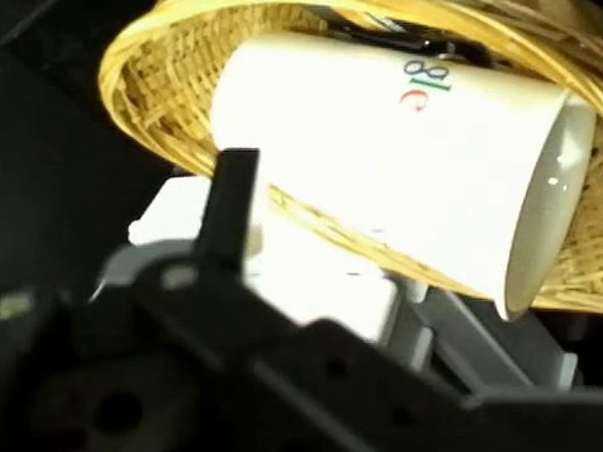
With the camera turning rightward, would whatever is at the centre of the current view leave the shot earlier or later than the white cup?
earlier
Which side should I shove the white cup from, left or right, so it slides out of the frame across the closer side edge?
left
